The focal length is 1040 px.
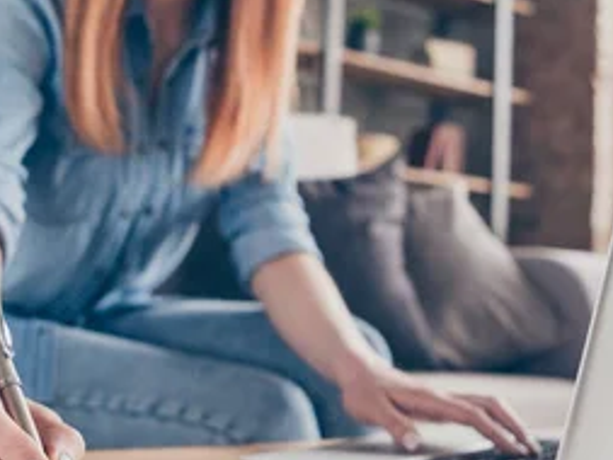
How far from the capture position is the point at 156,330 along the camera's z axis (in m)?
1.27

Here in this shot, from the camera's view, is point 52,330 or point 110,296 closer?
point 52,330

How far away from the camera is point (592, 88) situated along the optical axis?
3.73m

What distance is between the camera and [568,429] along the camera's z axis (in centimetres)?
62

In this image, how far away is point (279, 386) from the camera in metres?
1.03

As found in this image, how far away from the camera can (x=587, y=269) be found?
2078 mm

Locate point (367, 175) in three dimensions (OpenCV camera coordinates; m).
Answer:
(0.11, -0.10, 1.96)

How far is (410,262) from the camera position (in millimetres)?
1945

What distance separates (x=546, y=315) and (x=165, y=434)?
3.75 feet

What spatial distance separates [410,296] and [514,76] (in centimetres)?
234

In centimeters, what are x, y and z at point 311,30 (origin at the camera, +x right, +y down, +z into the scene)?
(2, -70, 359)

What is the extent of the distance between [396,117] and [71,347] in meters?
2.87

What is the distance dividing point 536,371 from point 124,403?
46.0 inches

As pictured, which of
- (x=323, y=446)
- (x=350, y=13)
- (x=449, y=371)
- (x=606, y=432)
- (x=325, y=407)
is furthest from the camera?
(x=350, y=13)

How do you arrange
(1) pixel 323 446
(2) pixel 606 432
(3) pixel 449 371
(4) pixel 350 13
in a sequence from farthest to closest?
1. (4) pixel 350 13
2. (3) pixel 449 371
3. (1) pixel 323 446
4. (2) pixel 606 432

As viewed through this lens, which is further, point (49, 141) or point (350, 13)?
point (350, 13)

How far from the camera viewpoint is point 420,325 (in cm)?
187

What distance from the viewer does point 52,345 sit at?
3.37ft

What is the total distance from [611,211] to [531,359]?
1.91 metres

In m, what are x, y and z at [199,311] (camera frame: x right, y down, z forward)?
(-0.13, 0.10, 1.29)

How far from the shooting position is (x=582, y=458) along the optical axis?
653mm

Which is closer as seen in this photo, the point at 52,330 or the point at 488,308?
the point at 52,330

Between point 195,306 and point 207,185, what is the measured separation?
160 mm
